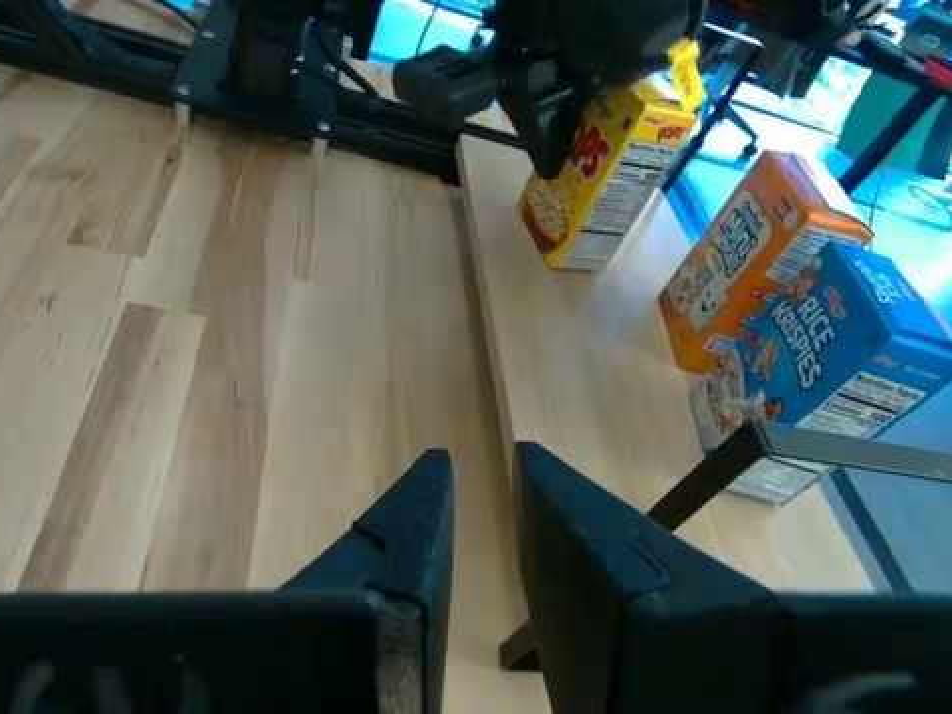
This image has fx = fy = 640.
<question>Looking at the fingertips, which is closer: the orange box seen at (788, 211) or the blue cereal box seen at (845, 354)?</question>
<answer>the blue cereal box</answer>
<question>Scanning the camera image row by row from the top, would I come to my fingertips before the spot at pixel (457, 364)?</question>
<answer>no</answer>
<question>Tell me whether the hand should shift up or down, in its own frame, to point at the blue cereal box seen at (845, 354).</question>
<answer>down</answer>
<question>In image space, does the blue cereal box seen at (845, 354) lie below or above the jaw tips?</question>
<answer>above</answer>
